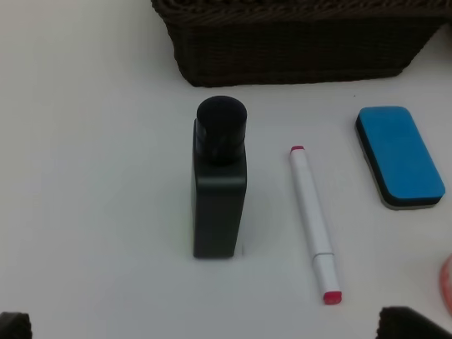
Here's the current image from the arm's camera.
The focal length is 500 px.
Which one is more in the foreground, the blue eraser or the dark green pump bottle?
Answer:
The dark green pump bottle.
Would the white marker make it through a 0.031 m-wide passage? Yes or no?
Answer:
Yes.
